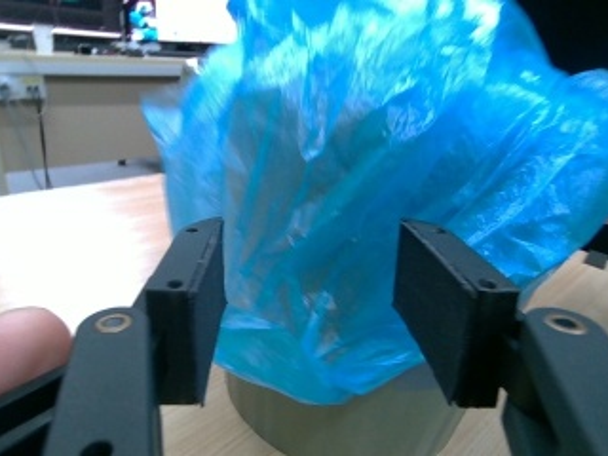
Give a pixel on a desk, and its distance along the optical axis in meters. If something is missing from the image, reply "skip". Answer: (63, 105), 1.465 m
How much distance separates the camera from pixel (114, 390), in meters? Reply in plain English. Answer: It's about 0.050 m away.
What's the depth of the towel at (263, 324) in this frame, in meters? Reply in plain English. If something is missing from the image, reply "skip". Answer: skip
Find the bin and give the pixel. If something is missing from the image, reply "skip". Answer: (348, 422)
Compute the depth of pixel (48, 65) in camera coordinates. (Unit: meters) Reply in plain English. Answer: 1.387 m from the camera.
